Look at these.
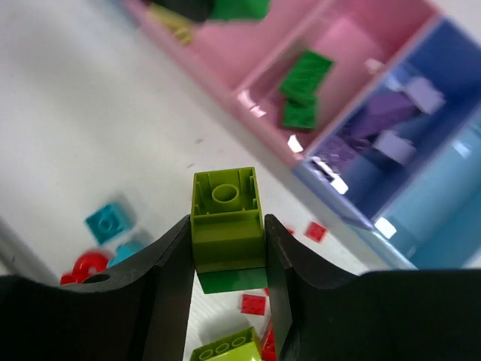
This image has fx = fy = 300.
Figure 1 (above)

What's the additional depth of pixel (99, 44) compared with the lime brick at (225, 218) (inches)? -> 7.3 in
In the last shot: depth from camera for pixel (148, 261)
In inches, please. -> 3.5 in
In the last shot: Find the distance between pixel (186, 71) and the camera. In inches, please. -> 12.2 in
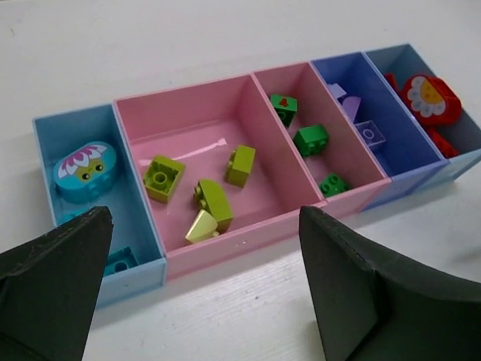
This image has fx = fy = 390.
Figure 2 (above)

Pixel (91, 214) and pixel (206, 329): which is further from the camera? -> Pixel (206, 329)
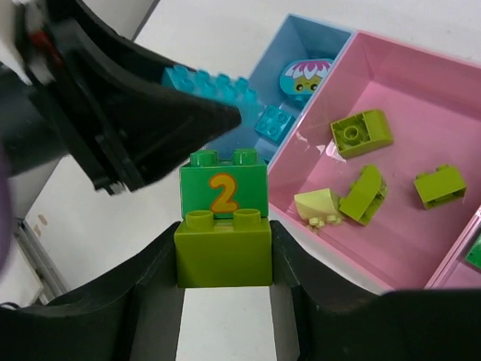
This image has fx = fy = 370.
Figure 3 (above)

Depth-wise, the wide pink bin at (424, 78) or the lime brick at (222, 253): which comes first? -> The lime brick
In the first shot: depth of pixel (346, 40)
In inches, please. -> 11.9 in
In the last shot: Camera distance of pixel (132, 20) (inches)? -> 25.8 in
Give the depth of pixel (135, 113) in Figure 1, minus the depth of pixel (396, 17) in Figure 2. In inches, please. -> -13.1 in
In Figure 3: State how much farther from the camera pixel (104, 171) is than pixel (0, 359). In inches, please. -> 6.8 in
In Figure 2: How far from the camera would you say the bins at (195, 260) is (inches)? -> 13.3 in
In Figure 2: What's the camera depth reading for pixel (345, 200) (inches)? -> 14.4 in
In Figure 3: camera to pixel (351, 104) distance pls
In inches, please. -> 14.0 in
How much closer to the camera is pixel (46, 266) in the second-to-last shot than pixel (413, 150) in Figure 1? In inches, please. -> 6.8 in
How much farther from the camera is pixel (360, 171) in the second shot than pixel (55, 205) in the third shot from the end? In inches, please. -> 3.7 in
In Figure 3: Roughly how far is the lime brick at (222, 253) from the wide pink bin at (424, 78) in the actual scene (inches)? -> 10.5 in
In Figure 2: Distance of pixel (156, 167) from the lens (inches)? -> 15.5 in
